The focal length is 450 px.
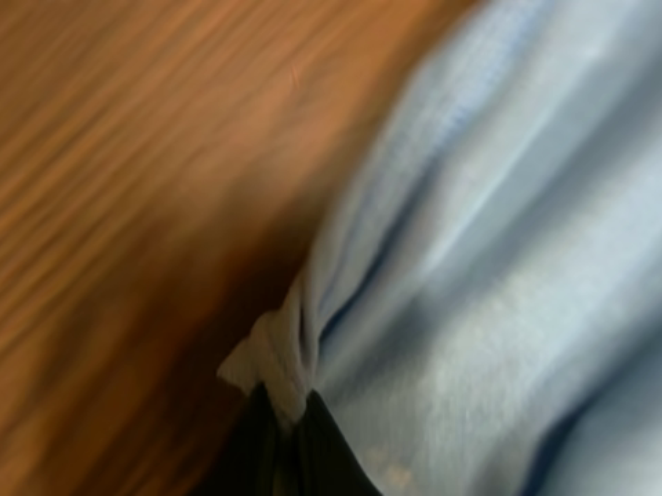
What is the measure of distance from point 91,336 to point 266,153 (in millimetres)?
57

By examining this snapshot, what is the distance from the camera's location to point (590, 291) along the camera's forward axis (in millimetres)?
104

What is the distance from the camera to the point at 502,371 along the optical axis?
10.2cm

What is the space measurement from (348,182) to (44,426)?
0.087m

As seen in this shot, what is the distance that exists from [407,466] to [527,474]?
0.090 ft

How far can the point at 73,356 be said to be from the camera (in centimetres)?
9.5

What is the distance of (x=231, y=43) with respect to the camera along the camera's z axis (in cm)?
9.7

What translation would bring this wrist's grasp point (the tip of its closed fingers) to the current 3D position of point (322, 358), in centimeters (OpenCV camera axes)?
(0.7, -1.0, 0.4)

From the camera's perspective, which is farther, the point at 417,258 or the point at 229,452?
the point at 417,258

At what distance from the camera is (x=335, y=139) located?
100mm

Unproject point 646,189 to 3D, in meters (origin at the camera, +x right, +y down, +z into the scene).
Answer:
(0.069, -0.013, 0.105)

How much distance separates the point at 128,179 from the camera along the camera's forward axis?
0.096m

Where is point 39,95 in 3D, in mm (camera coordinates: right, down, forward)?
(-65, -34, 93)

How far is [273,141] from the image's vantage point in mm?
99

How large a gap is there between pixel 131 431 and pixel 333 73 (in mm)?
92

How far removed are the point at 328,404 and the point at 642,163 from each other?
0.286 feet

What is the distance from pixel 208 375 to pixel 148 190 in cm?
4.3

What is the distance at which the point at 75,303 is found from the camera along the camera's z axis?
95 mm

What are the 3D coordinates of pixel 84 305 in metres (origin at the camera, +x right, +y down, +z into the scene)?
(-0.055, 0.013, 0.095)

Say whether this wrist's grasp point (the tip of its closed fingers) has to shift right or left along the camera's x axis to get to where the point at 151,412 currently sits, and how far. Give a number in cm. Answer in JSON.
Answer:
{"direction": "left", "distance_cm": 3.1}

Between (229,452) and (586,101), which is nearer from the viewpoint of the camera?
(229,452)

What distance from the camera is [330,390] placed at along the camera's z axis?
0.099 metres

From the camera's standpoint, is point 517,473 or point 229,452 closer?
point 229,452

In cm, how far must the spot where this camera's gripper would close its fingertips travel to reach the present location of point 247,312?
2.2
